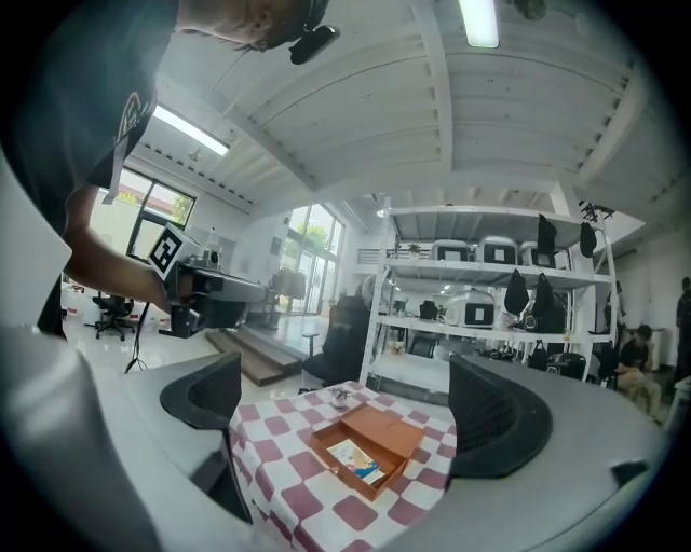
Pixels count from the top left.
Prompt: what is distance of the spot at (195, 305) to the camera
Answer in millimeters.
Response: 193 mm

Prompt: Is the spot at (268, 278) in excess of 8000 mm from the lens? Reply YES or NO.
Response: NO

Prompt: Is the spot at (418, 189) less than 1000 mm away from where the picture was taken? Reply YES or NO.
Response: NO

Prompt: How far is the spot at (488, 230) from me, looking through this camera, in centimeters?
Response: 111.1 cm

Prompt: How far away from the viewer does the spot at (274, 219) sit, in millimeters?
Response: 3877 mm

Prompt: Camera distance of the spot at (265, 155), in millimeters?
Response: 1857 mm

